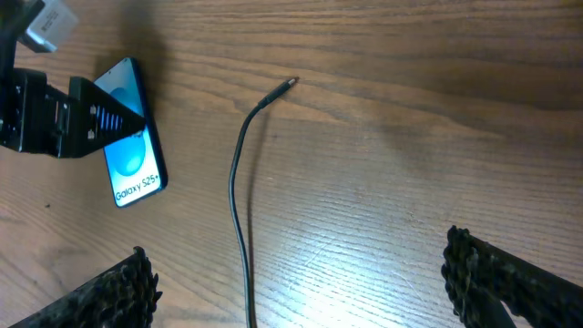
<question>Can you see if the phone is left of the fingertips?</question>
<answer>yes</answer>
<question>How far forward of the tool tip is the phone, along the tool axis?</question>
<answer>204 mm forward.</answer>
